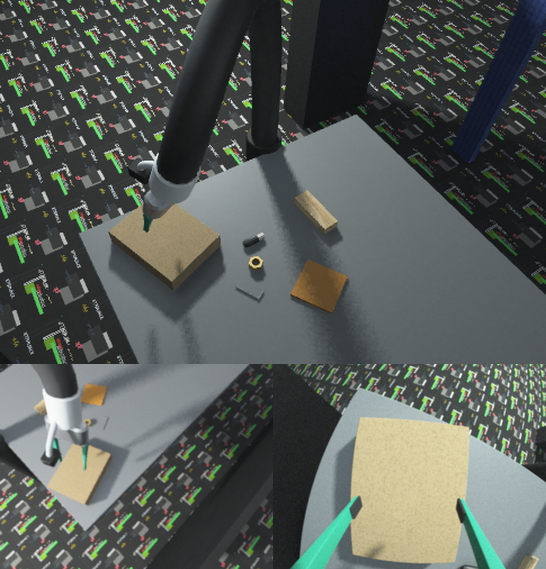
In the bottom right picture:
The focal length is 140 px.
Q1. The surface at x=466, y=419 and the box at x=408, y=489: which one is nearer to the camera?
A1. The box at x=408, y=489

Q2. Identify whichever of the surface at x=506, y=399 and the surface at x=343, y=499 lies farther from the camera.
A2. The surface at x=506, y=399

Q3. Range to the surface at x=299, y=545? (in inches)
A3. 21.8 inches

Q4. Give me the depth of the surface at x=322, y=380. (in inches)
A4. 37.1 inches

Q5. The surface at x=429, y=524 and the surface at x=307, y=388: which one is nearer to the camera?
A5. The surface at x=429, y=524

